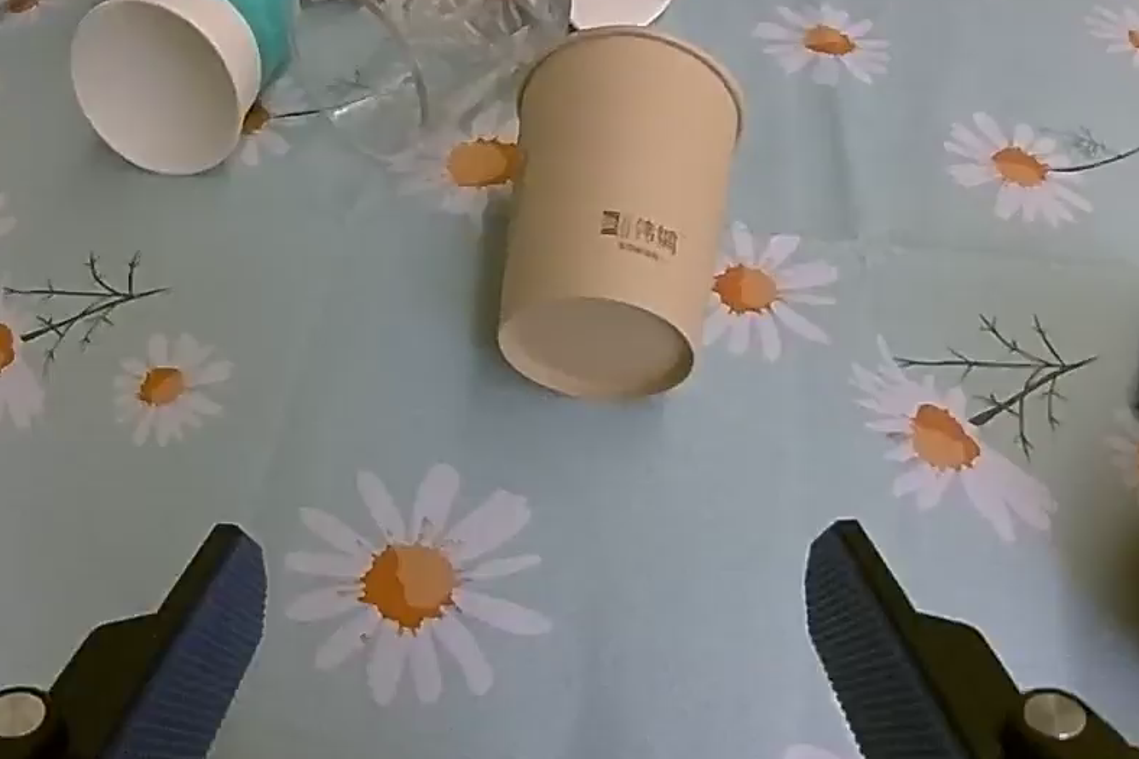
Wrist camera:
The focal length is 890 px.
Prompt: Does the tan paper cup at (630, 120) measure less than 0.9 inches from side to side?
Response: no

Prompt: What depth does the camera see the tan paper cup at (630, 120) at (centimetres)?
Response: ~22.4 centimetres

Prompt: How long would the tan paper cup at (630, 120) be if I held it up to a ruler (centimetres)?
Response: ~10.2 centimetres

